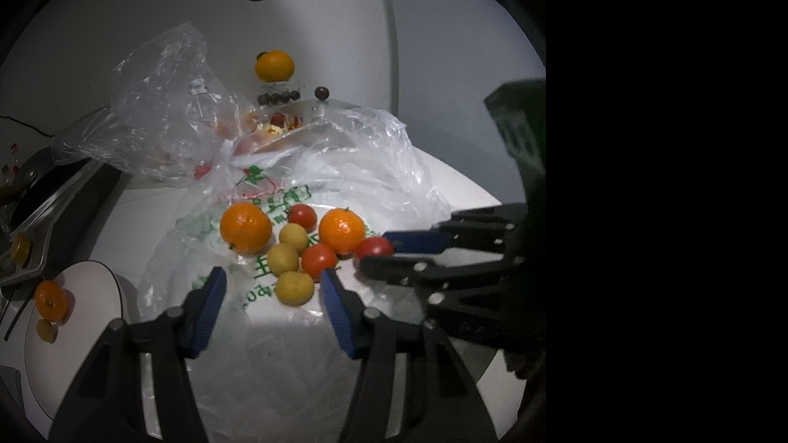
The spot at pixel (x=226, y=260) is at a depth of 17.8 centimeters.
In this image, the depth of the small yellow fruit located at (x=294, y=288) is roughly 13.2 centimeters.
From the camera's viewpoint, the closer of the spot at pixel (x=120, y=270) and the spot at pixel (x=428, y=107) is the spot at pixel (x=120, y=270).
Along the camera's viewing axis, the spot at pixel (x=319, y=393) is 8.9 centimeters out.
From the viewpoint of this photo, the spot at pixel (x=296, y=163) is 23.8 centimeters away.
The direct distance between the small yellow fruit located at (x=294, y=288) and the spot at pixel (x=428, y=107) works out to 58.9 centimeters.
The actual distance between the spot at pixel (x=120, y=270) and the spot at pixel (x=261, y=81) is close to 58.2 centimeters.
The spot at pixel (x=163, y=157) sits 29.2 centimeters from the camera.
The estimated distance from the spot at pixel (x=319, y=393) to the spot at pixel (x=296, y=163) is 22.5 centimeters.
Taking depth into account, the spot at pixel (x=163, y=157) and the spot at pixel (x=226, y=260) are 22.1 centimeters apart.
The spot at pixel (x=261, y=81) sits 51.1 centimeters from the camera.
